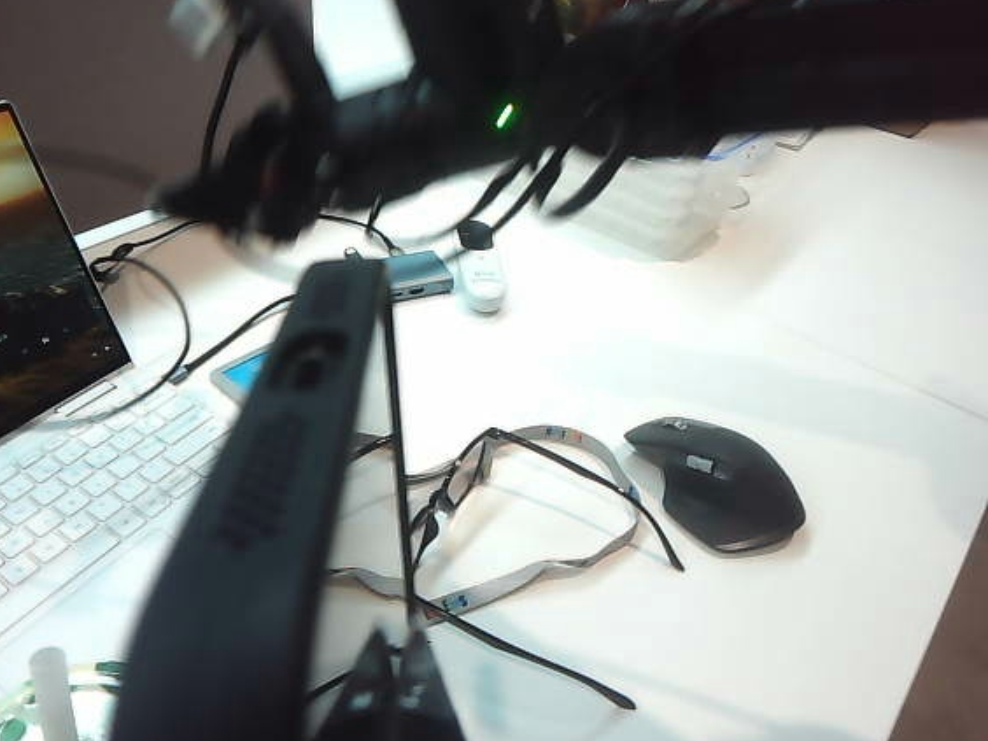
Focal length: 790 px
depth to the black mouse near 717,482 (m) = 0.504
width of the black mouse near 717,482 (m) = 0.075
